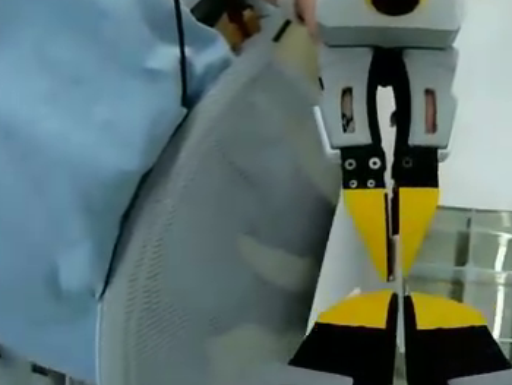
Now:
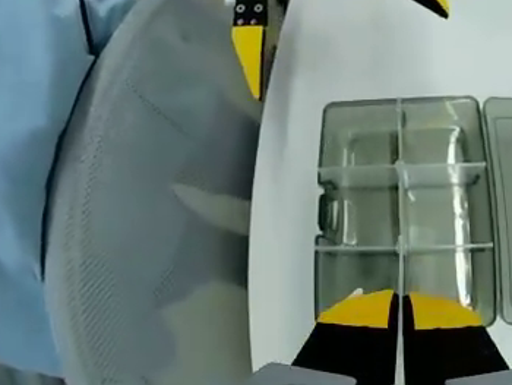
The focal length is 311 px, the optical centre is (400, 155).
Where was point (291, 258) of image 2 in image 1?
hidden
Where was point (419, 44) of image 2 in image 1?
[488, 150]
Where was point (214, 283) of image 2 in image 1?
[262, 334]
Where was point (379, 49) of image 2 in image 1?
[452, 150]
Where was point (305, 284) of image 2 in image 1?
hidden
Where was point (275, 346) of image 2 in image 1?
out of view
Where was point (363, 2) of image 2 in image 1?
hidden
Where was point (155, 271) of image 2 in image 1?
[210, 315]
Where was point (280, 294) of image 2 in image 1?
hidden
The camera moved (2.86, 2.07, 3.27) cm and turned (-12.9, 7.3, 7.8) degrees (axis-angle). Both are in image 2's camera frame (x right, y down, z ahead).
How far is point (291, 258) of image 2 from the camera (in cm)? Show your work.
In image 1: hidden, so can't triangulate
Estimated depth ≈ 23.3 cm
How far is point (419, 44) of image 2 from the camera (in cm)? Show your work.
In image 1: (488, 150)
Lens distortion: too large to triangulate
Estimated depth ≈ 29.4 cm
